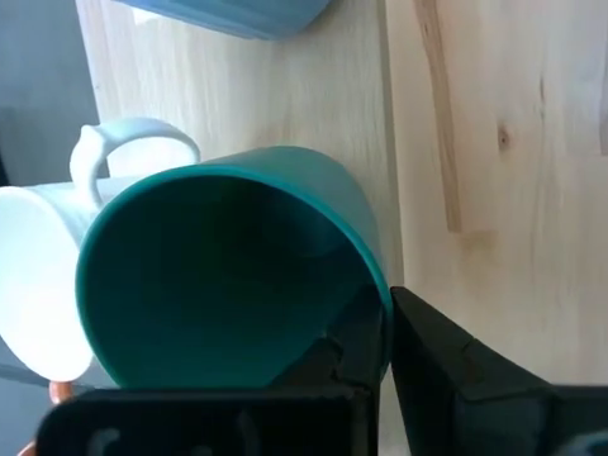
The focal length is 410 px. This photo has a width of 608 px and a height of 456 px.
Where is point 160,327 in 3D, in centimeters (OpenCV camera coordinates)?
(-4.4, 3.1, 13.1)

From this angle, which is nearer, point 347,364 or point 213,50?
point 347,364

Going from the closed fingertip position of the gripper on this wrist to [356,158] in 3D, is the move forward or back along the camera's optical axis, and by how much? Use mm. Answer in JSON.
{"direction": "forward", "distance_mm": 88}

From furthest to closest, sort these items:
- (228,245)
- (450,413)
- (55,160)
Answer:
(55,160)
(228,245)
(450,413)

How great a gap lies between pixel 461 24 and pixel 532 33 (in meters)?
0.05

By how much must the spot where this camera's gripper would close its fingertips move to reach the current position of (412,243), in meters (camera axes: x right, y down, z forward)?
(0.071, -0.007, 0.233)

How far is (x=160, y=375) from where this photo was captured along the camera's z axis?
120 mm

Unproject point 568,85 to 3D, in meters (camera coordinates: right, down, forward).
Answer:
(0.179, -0.097, 0.260)

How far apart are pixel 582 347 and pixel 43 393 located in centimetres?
283.7

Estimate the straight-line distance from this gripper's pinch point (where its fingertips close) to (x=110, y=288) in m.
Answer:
0.07

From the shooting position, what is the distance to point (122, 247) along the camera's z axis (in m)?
0.12

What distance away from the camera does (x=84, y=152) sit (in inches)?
6.69

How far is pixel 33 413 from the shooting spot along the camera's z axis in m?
2.54

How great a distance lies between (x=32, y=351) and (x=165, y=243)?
0.379ft

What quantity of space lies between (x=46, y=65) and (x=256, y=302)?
2.11 metres

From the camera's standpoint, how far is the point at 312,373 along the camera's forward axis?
0.06 meters

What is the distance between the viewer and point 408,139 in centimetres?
32.5

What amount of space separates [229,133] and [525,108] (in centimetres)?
20.5

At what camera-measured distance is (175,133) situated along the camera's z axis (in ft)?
0.65

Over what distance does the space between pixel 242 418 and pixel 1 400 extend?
3405 mm

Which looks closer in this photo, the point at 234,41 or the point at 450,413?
the point at 450,413

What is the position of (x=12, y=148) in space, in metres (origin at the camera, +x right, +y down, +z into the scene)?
(-1.387, -0.379, 2.106)

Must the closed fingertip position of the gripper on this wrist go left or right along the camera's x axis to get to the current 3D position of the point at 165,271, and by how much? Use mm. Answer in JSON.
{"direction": "left", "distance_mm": 67}

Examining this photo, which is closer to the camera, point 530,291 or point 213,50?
point 213,50

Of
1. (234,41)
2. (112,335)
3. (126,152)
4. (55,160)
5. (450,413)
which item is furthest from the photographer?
(55,160)

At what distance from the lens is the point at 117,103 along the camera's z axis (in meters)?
0.27

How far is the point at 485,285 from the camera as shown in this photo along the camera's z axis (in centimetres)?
31.5
